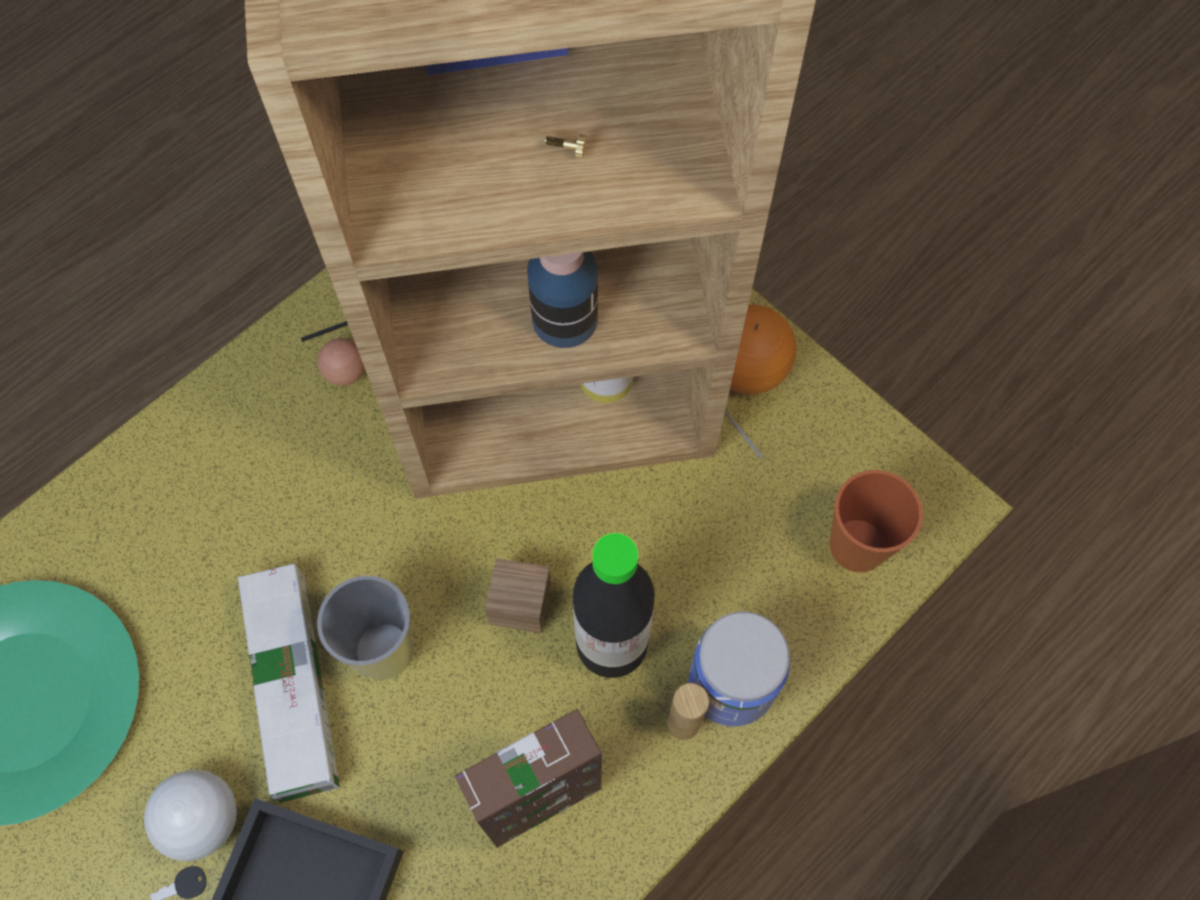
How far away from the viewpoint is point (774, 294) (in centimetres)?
198.1

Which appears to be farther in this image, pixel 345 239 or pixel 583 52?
pixel 583 52

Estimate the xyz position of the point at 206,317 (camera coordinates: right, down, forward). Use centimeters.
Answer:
(-62.8, -21.1, 196.4)

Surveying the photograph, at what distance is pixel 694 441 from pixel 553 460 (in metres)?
0.125

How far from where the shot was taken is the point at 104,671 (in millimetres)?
1004

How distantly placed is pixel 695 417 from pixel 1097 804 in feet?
1.912

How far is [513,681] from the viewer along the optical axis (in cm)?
101.1

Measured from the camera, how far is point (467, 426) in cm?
108.5

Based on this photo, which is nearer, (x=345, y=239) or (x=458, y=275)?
(x=345, y=239)

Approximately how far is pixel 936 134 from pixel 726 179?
1488mm

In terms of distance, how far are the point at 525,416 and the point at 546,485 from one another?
0.064m

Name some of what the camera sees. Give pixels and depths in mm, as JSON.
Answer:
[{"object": "ball", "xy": [190, 815], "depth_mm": 906}]

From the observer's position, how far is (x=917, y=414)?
6.224ft

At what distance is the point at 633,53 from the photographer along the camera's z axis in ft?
2.604

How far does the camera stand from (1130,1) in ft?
7.293

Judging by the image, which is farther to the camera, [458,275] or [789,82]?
[458,275]

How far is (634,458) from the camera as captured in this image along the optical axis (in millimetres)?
1073

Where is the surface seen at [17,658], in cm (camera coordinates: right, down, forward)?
(-48.0, 17.2, 101.5)
